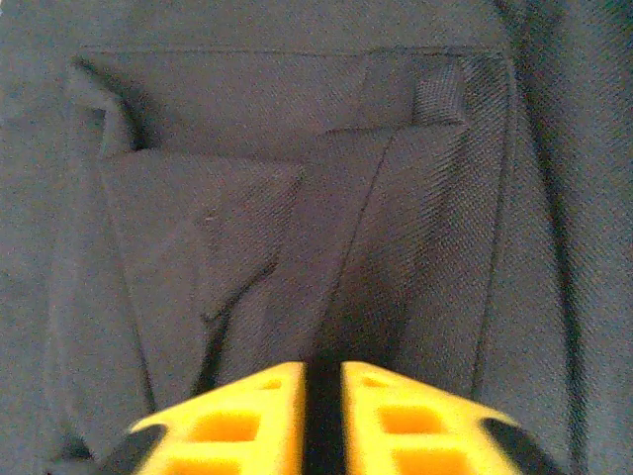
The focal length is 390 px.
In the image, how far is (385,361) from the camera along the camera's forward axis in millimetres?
98

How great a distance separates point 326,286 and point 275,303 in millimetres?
17

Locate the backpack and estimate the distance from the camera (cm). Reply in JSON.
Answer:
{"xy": [297, 198], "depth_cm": 10.3}

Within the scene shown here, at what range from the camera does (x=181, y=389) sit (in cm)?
11.7

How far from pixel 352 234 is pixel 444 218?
24mm

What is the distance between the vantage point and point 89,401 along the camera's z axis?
0.438 feet

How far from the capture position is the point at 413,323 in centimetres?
9.8

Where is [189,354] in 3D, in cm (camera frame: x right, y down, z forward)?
(-3.8, 3.5, 11.5)

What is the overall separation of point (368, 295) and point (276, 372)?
0.027 metres

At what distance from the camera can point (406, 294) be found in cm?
9.5

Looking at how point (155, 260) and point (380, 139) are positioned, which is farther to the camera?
point (155, 260)

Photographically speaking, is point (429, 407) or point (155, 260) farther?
point (155, 260)

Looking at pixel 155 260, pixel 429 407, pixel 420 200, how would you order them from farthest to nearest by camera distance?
pixel 155 260
pixel 420 200
pixel 429 407

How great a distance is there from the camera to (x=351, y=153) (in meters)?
0.096

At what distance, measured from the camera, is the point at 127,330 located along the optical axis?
12.8 cm

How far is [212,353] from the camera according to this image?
113mm

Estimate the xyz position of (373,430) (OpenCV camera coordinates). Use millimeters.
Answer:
(9, 31, 61)
